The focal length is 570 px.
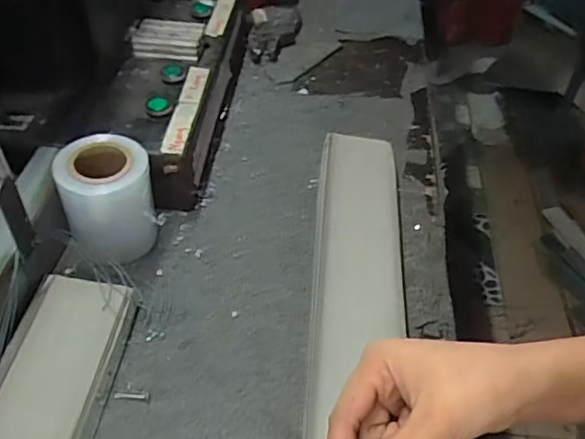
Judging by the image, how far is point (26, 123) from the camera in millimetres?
585

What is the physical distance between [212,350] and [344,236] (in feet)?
0.644

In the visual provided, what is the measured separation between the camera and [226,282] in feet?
1.890

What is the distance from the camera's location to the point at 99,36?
2.019 ft

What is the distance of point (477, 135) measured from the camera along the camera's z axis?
229.8 centimetres

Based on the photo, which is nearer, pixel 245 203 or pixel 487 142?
pixel 245 203

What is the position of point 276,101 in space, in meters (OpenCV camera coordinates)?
(-0.021, -0.161, 0.780)

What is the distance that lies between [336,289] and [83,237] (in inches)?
9.89

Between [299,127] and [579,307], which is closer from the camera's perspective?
[299,127]

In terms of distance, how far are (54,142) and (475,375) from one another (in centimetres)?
48.1

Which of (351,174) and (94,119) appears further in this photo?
(351,174)

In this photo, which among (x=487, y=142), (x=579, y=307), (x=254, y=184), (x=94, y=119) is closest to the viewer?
(x=94, y=119)

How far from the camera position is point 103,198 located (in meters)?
0.509

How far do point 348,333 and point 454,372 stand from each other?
246 mm

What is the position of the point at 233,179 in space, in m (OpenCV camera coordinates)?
(-0.069, -0.047, 0.673)

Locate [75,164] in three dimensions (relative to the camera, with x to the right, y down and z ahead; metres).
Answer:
(-0.193, -0.049, 0.515)

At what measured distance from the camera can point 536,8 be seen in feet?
6.354

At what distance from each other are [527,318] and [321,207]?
125.7 centimetres

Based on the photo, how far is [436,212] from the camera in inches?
26.11

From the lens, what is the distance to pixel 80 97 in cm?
59.3

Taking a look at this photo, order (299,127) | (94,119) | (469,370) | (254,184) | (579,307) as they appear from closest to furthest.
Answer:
(469,370)
(94,119)
(254,184)
(299,127)
(579,307)

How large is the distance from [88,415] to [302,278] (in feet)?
0.763

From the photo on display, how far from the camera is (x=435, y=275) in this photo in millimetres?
599
